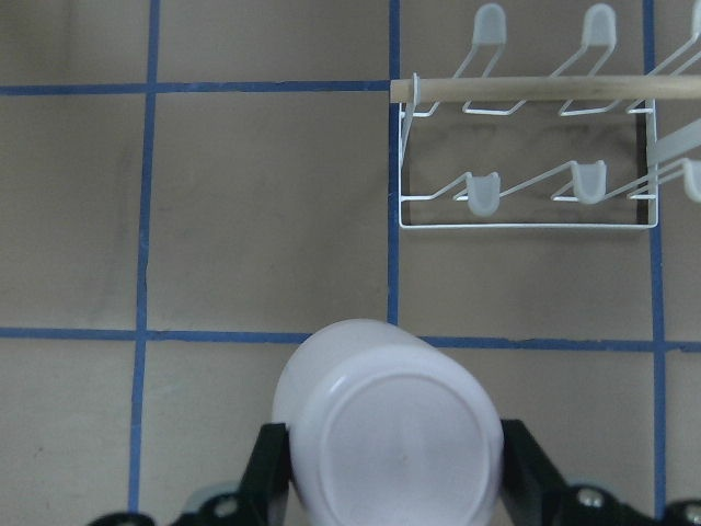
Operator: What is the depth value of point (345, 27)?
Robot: Close to 487 millimetres.
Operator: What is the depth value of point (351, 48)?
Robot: Close to 486 millimetres.
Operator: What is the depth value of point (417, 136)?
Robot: Close to 477 millimetres.
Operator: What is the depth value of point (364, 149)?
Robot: Close to 480 millimetres.
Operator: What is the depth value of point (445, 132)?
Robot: Close to 475 millimetres.
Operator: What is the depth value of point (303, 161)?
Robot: Close to 483 millimetres.
